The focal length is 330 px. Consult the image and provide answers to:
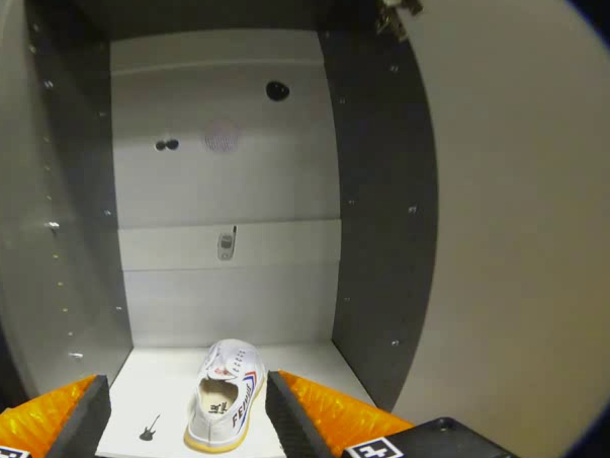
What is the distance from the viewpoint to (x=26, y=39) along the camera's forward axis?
0.165m

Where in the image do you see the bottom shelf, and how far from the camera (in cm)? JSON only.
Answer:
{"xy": [151, 392], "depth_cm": 34.5}

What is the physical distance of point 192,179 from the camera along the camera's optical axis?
459 mm

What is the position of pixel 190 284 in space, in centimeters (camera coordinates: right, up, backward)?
(-17.2, -9.8, -47.8)

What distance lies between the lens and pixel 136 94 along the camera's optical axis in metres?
0.417

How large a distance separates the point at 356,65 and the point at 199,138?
0.255m

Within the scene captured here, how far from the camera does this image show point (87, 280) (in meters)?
0.306

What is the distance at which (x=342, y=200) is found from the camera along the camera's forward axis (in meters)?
0.506

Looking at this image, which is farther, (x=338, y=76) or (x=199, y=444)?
(x=338, y=76)

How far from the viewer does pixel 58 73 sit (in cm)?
23.3

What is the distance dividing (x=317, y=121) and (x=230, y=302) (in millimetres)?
350

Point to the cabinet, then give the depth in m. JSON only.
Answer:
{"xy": [222, 164], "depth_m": 0.467}

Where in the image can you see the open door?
(530, 195)

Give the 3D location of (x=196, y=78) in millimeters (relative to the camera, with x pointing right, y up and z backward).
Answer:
(-146, 266, -440)

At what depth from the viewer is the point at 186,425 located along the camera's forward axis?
0.292 metres

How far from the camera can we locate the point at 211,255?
18.93 inches

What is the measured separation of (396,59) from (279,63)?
257 millimetres

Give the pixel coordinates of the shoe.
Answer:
[227,395]

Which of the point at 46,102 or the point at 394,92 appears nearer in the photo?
the point at 46,102

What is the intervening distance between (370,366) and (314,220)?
0.256m
